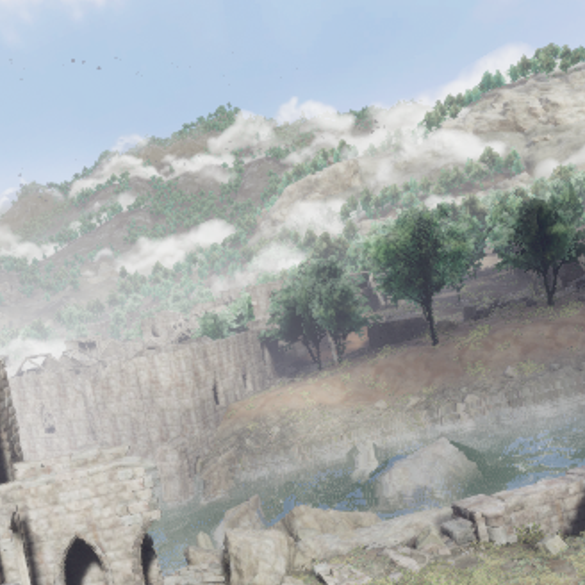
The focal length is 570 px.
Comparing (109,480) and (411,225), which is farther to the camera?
(411,225)

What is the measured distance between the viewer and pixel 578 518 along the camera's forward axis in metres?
21.1

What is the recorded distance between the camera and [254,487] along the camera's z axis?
127 ft

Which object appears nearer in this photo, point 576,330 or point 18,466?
point 18,466

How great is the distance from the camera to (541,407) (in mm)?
42923

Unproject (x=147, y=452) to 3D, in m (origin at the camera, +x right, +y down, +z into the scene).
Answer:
(-12.66, 13.95, 47.05)

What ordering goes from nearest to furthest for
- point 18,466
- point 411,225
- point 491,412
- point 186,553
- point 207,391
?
point 18,466 < point 186,553 < point 491,412 < point 207,391 < point 411,225

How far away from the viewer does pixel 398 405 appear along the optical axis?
4763 cm

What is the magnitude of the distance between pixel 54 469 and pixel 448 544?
50.8 feet

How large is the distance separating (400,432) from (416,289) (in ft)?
47.1

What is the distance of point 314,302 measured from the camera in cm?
5594

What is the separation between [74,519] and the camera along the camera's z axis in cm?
1964

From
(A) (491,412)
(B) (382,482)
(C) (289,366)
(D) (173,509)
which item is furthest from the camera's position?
(C) (289,366)

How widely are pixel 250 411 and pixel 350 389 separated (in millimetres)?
8977

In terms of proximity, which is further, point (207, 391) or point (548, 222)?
point (548, 222)

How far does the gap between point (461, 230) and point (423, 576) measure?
133 feet

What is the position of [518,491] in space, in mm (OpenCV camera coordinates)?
(7665, 7072, 20988)

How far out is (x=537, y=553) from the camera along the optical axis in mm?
17508

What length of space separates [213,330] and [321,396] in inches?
1196

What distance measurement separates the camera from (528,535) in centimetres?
1995

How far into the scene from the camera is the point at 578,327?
1965 inches

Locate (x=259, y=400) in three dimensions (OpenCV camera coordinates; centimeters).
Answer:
(-328, 1007, 5152)

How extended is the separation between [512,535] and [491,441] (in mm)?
20575
